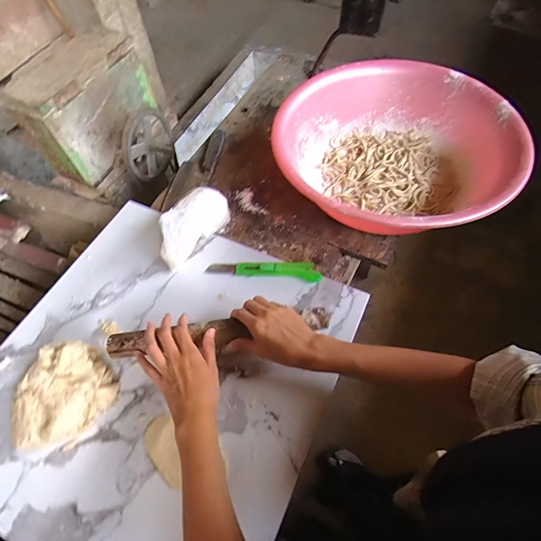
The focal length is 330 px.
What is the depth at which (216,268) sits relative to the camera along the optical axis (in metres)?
0.57

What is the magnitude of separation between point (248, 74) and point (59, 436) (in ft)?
7.53

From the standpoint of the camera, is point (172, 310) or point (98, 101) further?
point (98, 101)

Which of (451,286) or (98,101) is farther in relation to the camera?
(451,286)

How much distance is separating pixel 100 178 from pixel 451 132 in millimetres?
892

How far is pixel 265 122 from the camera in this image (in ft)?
2.55

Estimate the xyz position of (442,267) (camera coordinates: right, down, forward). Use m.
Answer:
(0.820, -0.014, 1.573)

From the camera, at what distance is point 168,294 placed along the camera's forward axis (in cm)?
55.3

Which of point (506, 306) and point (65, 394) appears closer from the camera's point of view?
point (65, 394)

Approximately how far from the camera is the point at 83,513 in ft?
1.35

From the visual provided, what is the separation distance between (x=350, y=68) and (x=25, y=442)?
815 mm

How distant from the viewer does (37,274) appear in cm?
104.0

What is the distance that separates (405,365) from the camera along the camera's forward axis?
386 millimetres

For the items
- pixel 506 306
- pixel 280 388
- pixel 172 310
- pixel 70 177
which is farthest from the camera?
pixel 506 306

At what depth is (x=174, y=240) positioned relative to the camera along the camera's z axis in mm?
517

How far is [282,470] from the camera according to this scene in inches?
16.39

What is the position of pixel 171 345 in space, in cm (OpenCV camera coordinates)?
(-12.8, 9.7, 42.9)

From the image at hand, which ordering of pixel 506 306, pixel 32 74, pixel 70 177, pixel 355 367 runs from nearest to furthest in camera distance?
pixel 355 367 < pixel 32 74 < pixel 70 177 < pixel 506 306

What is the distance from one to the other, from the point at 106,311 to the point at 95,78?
632 mm

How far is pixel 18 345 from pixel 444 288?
168.8cm

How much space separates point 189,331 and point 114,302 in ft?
0.59

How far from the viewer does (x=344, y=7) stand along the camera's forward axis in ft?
1.84

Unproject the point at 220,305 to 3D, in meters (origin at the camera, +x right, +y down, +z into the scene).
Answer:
(-0.082, 0.058, 0.542)
